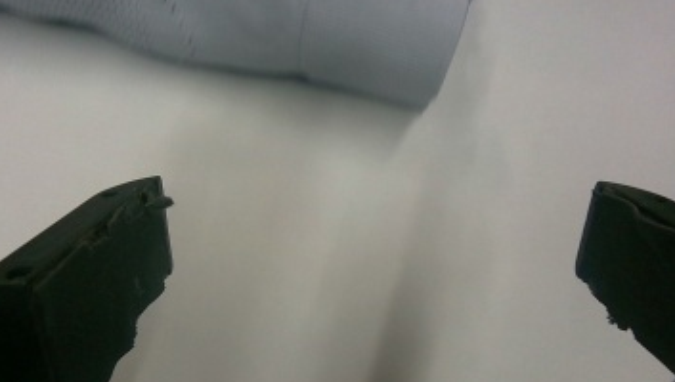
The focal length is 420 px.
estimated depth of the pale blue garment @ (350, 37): 17cm
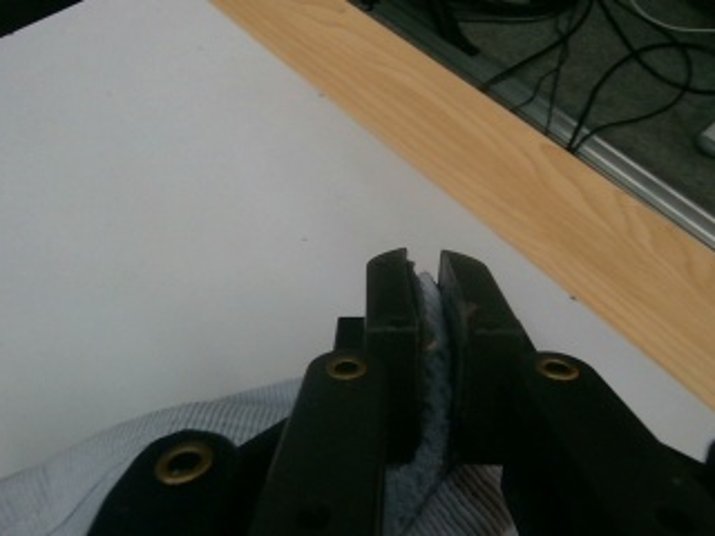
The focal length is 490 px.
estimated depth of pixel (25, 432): 22cm
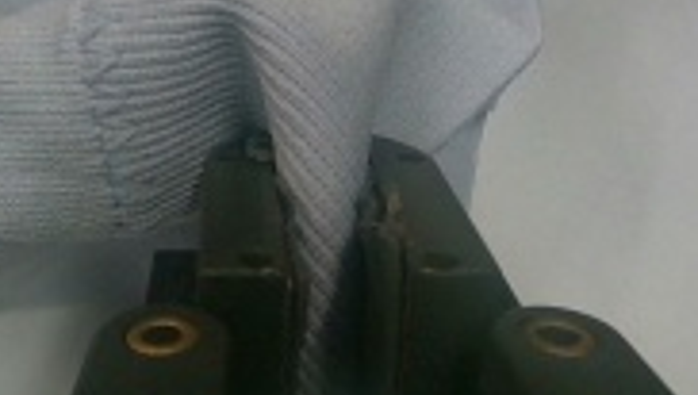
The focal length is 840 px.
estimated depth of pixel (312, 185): 10cm
